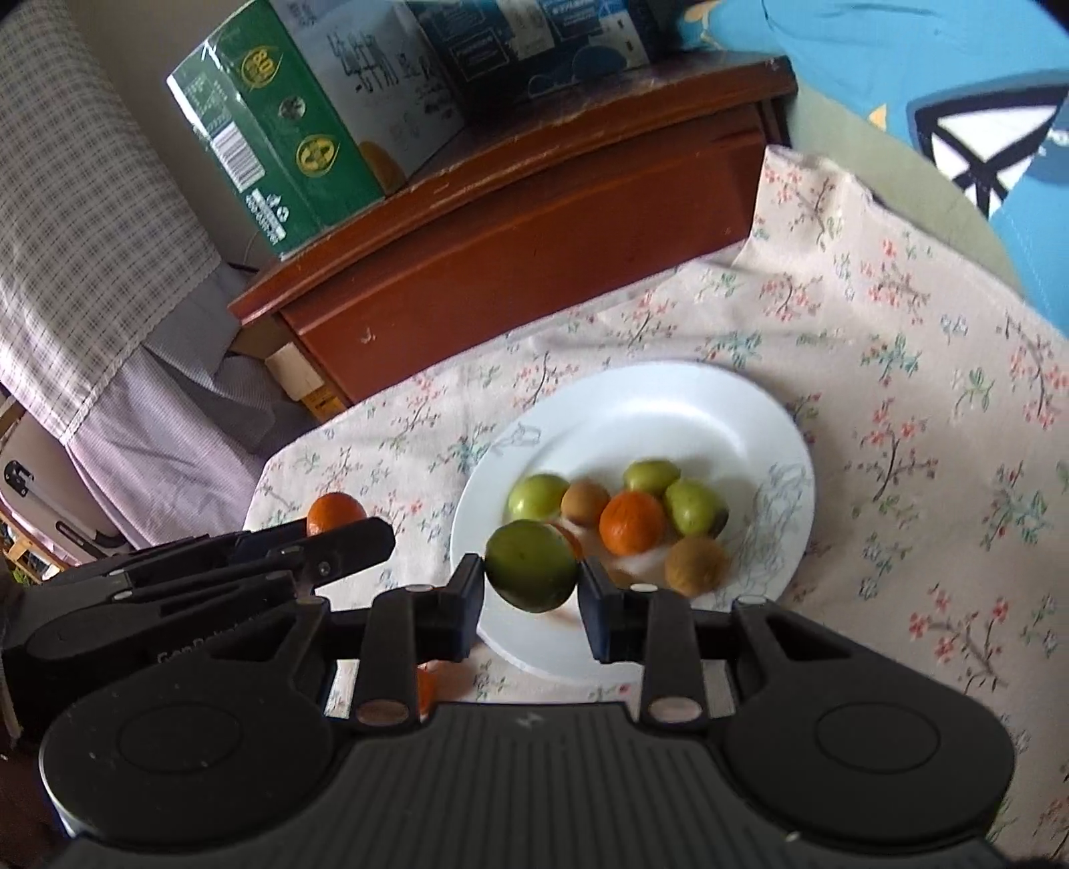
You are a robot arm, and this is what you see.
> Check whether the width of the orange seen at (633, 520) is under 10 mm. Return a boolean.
false
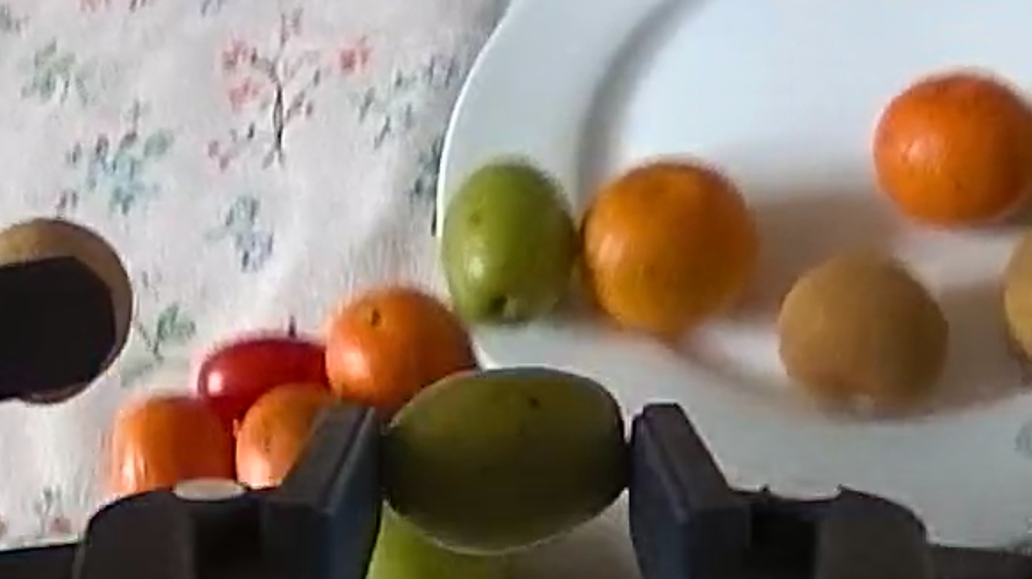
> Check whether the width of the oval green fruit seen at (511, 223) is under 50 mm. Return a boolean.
true
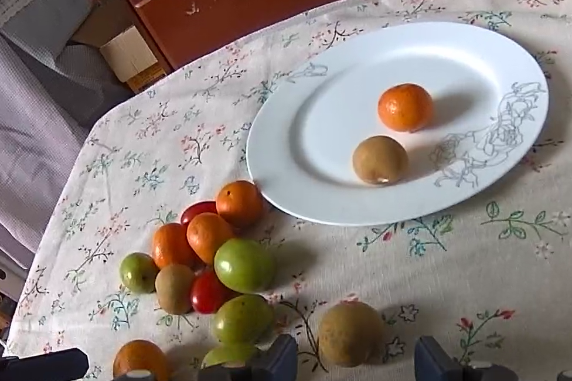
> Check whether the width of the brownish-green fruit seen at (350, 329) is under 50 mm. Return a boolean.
true
